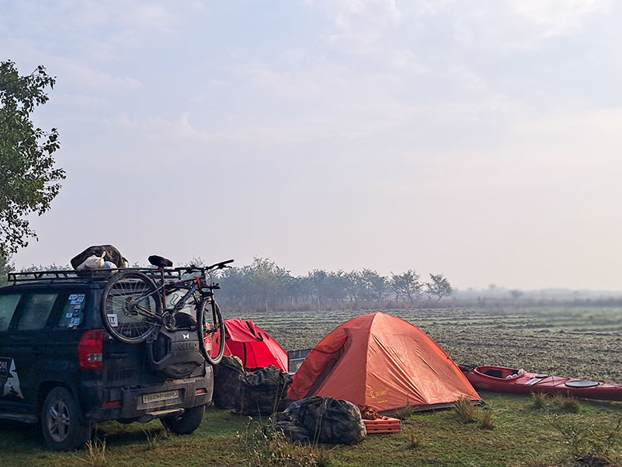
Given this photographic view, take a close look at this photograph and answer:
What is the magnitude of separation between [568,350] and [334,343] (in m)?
13.7

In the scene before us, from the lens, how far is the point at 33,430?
9.23 meters

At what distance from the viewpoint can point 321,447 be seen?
794cm

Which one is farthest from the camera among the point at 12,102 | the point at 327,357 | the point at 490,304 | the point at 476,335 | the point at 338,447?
the point at 476,335

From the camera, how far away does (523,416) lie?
10.4 metres

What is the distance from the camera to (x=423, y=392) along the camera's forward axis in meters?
10.9

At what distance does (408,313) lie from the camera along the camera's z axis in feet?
202

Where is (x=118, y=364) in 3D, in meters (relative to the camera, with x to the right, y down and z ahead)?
(-2.22, 1.51, 7.75)

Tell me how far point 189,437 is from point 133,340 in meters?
1.93

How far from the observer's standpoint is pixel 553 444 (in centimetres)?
846

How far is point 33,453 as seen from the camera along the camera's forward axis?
25.7 feet

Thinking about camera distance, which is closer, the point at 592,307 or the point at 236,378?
the point at 236,378

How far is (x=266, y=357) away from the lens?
13.2 metres

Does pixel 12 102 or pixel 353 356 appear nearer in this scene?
pixel 353 356

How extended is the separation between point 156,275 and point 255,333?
5128 millimetres

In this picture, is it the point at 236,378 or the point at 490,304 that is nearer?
the point at 236,378

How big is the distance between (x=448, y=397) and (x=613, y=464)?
14.1ft

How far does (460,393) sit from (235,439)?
4.40 metres

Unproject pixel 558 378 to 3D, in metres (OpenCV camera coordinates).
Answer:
(4.52, 2.65, 12.49)

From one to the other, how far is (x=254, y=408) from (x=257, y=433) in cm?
332

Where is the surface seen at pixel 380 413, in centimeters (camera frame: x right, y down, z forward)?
(105, 275, 1036)

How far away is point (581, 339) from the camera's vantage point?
2838 cm

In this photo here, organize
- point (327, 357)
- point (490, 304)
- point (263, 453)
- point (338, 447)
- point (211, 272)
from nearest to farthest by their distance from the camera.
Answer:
point (263, 453) → point (338, 447) → point (211, 272) → point (327, 357) → point (490, 304)
